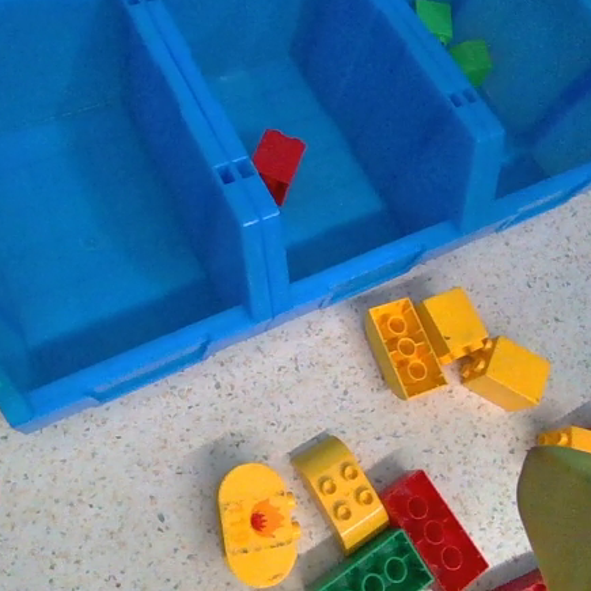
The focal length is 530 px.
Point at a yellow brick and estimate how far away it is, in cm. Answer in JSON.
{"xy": [341, 489], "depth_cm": 31.1}
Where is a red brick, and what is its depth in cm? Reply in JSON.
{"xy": [279, 160], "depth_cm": 37.7}
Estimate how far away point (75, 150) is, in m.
0.397
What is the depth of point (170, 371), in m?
0.319
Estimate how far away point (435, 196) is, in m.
0.356
